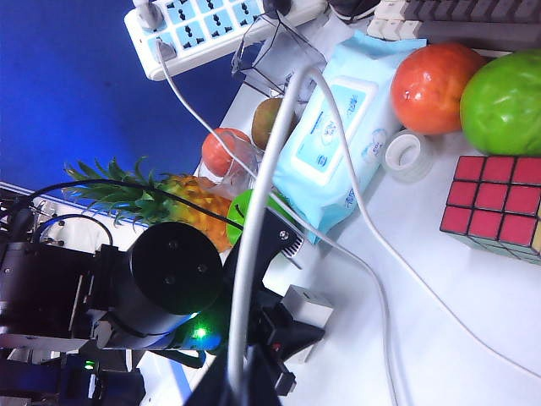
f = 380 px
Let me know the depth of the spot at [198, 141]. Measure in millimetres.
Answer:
685 mm
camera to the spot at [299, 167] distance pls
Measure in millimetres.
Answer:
427 mm
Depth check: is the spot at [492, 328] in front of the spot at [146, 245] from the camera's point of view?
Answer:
nope
